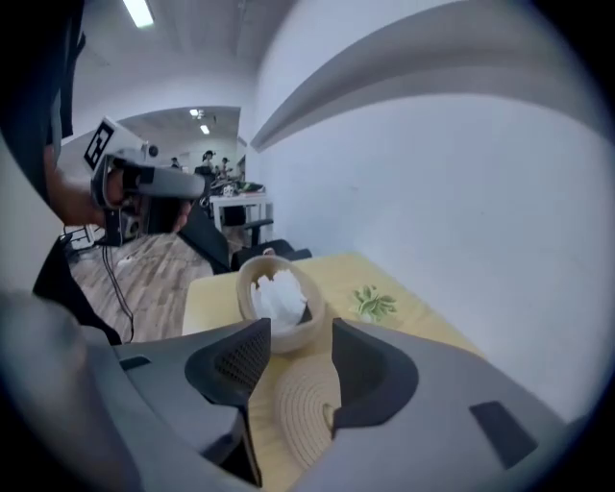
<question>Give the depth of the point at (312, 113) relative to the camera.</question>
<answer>about 70.2 cm</answer>
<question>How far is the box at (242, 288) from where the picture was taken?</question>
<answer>about 26.0 cm</answer>
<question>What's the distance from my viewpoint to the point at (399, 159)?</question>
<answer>about 37.3 cm</answer>
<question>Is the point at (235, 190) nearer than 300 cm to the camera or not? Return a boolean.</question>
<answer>true</answer>
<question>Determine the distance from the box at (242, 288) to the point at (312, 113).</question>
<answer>about 100.9 cm</answer>
